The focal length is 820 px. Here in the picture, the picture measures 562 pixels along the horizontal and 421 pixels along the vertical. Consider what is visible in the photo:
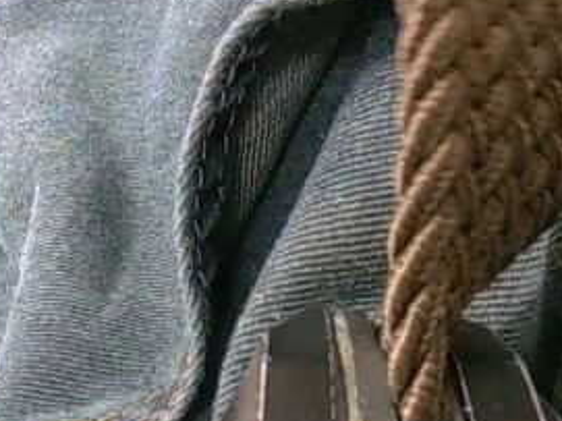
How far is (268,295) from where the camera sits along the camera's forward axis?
4.28 inches

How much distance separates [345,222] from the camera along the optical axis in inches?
4.14

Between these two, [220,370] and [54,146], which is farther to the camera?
[54,146]

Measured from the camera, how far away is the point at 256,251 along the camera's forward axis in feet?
0.391

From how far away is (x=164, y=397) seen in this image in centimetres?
12.0

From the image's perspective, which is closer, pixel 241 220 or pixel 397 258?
pixel 397 258

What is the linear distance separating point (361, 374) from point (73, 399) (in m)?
0.074

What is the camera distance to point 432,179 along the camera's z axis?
7.2 cm

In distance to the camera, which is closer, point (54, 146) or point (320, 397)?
point (320, 397)

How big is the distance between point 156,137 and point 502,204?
8.2cm

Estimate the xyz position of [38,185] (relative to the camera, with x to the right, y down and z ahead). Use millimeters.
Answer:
(-47, -5, 162)

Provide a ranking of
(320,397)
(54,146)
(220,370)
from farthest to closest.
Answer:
(54,146) → (220,370) → (320,397)

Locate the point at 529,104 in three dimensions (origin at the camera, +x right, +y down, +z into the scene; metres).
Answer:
(0.023, -0.010, 0.076)

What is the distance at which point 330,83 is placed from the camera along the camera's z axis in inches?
4.60

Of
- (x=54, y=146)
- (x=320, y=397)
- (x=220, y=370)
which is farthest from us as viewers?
(x=54, y=146)

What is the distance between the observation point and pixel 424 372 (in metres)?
0.070

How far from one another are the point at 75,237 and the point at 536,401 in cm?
10.0

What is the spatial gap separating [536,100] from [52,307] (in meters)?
0.093

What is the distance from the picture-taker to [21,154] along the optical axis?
175mm

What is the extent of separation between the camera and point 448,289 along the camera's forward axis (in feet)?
0.240

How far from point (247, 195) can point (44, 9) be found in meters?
0.101

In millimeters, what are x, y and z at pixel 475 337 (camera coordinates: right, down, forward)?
(19, 12, 76)
